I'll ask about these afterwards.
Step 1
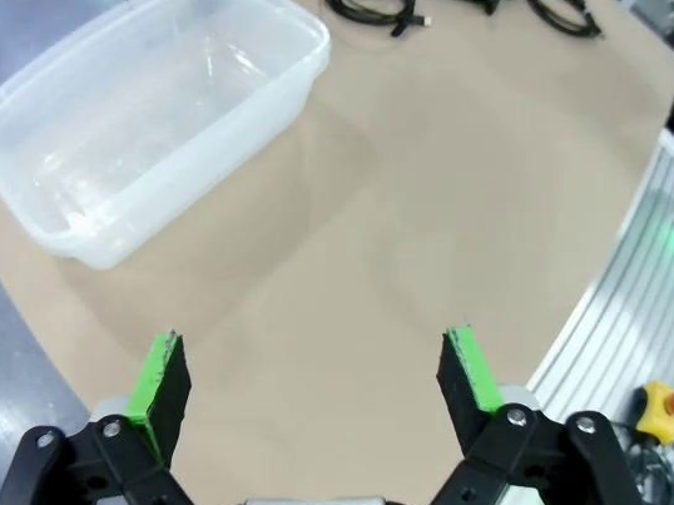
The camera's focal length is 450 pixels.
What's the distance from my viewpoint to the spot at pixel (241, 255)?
roughly 43.3 cm
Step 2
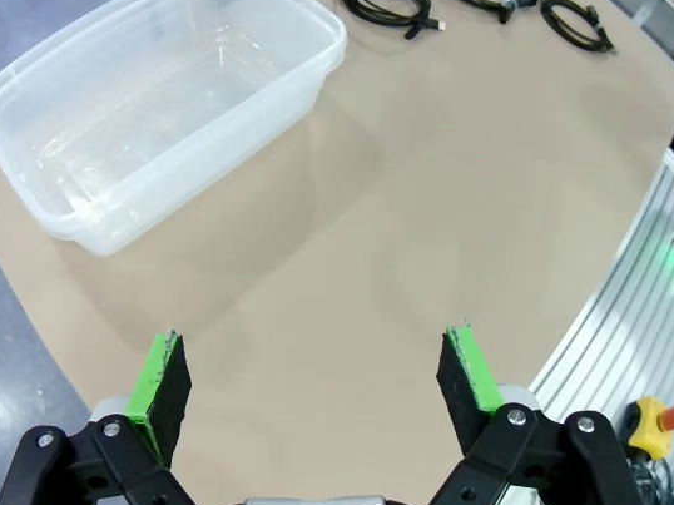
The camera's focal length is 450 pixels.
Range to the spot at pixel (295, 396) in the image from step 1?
roughly 39.0 cm
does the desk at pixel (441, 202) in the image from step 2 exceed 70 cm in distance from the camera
no
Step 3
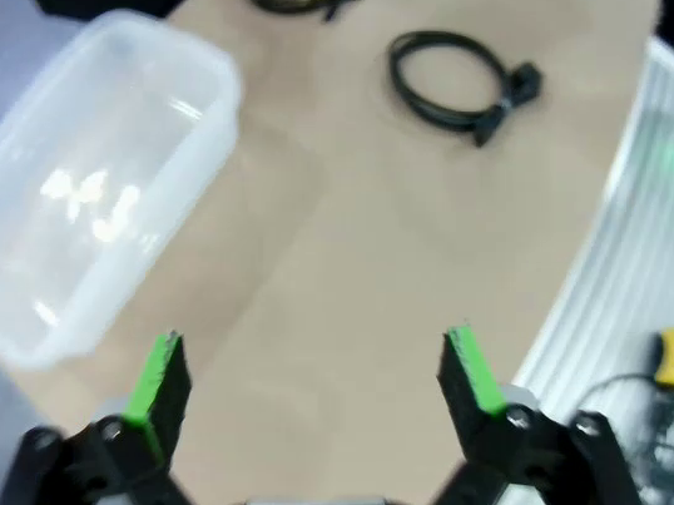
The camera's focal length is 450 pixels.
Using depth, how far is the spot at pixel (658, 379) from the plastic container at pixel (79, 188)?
roughly 80.1 cm
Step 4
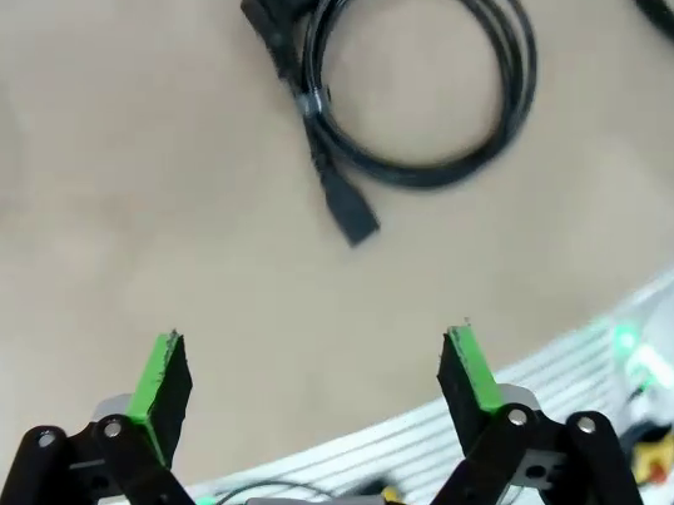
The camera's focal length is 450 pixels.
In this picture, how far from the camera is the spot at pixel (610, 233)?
roughly 33.6 cm
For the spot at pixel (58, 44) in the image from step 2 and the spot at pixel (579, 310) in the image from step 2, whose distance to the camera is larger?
the spot at pixel (579, 310) in the image from step 2
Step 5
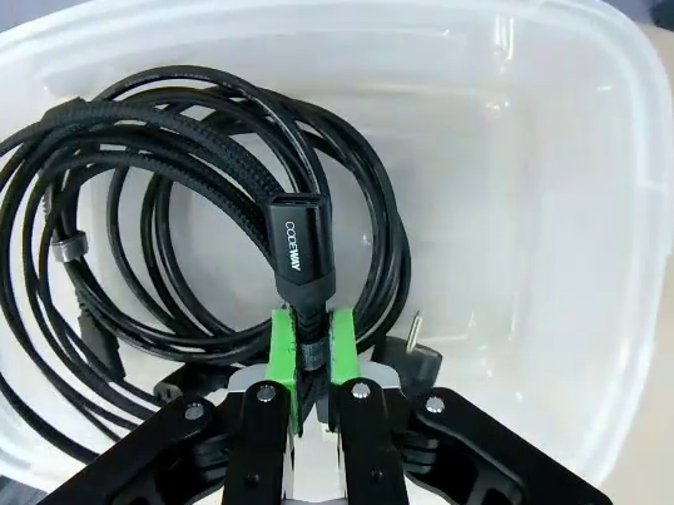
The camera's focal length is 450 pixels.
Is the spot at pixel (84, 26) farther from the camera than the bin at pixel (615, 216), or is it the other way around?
the bin at pixel (615, 216)
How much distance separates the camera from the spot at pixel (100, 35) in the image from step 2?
roughly 38.9 cm
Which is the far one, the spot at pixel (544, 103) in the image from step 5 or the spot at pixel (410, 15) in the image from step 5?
the spot at pixel (544, 103) in the image from step 5
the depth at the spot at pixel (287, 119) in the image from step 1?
roughly 47.2 cm
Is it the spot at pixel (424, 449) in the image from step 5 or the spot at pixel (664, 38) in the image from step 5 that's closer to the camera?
the spot at pixel (424, 449) in the image from step 5
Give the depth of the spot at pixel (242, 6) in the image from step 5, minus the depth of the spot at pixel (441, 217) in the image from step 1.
-34.8 cm
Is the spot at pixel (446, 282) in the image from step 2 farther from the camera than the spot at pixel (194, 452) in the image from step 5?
yes
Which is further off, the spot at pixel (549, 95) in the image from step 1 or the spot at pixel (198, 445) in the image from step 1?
the spot at pixel (549, 95) in the image from step 1
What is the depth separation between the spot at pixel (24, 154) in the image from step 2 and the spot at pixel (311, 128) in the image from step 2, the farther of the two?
roughly 12.2 cm
